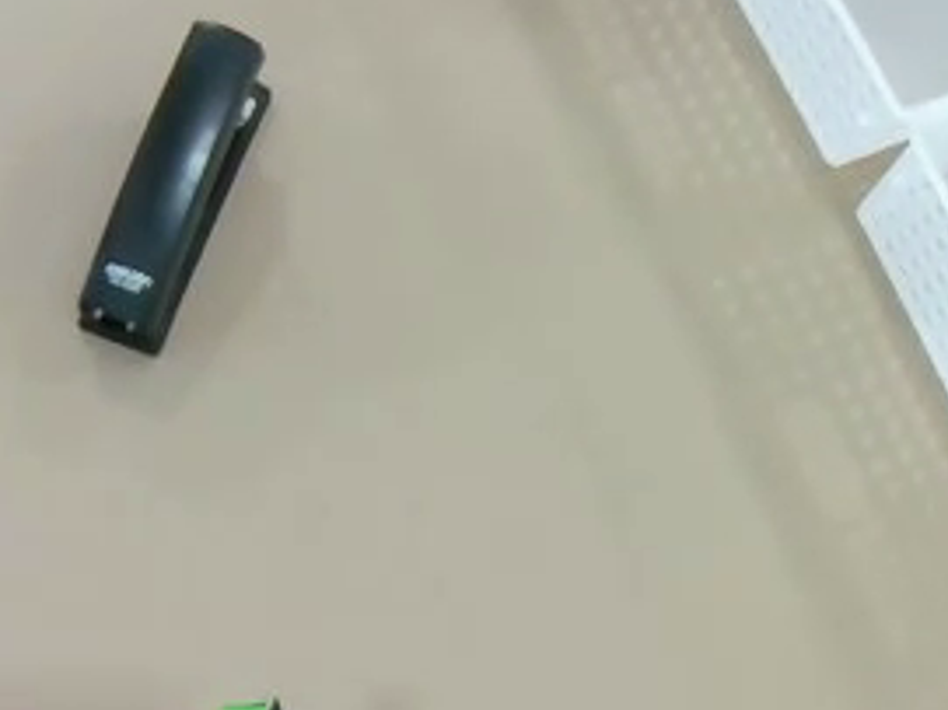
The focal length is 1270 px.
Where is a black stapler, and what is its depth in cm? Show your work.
Position in the image: (215, 103)
Edges: (109, 337), (241, 36)
Size in pixels = √((241 - 109)² + (337 - 36)²) = 329 px
True size ≈ 11.9 cm
Depth = focal length × true size / size in pixels = 1270 × 11.9 / 329 = 45.9 cm
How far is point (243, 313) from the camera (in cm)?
47.6
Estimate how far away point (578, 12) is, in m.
0.56
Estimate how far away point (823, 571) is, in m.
0.51
